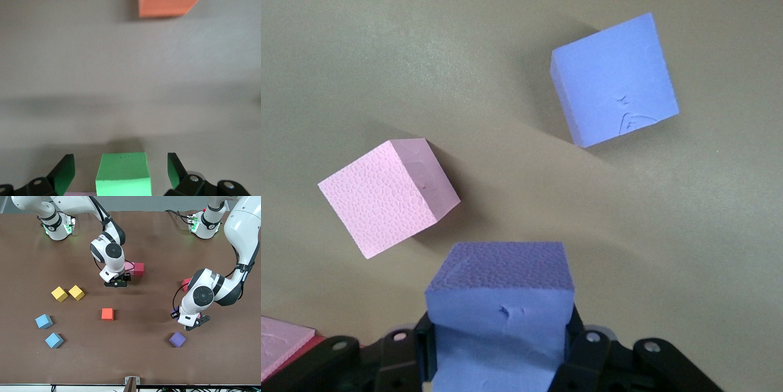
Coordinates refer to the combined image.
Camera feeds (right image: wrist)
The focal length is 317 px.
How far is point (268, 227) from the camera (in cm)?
28.5
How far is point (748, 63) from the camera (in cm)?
23.4
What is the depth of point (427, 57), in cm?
24.7
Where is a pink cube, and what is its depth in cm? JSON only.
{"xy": [387, 197], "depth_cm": 20.6}
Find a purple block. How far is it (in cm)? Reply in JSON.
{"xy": [500, 311], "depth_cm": 12.3}
